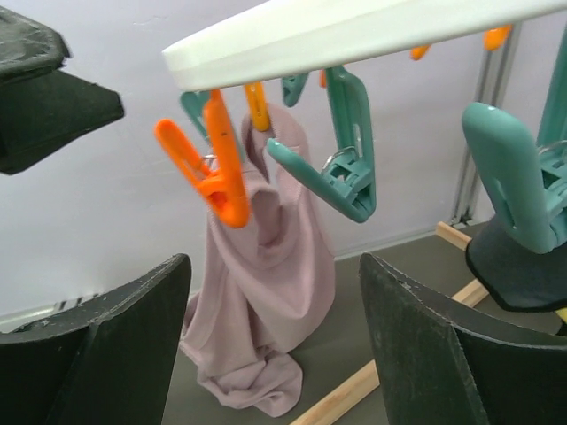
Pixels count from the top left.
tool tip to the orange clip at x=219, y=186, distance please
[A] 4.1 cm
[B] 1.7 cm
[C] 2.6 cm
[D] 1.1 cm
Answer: A
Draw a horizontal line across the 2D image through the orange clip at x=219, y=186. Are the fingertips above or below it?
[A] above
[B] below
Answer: B
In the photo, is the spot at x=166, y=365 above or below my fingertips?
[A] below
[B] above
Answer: A
